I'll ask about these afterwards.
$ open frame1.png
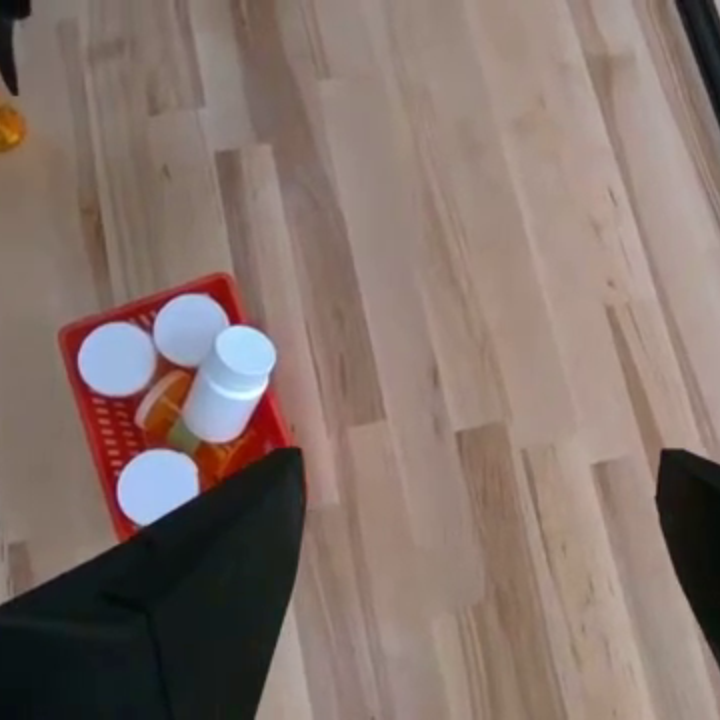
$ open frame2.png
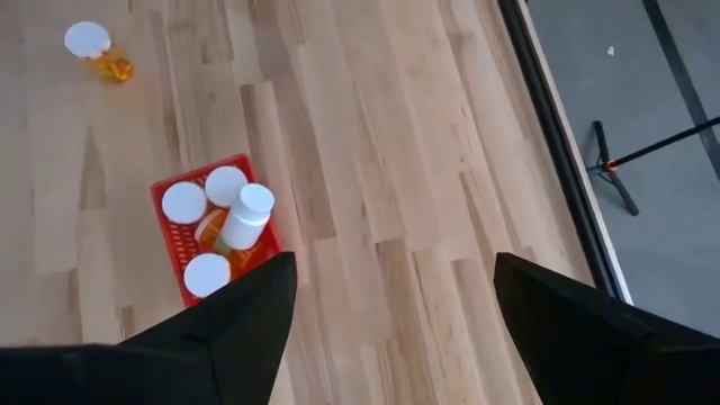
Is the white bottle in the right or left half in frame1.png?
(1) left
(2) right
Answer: 1
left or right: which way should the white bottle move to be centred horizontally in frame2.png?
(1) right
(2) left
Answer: 1
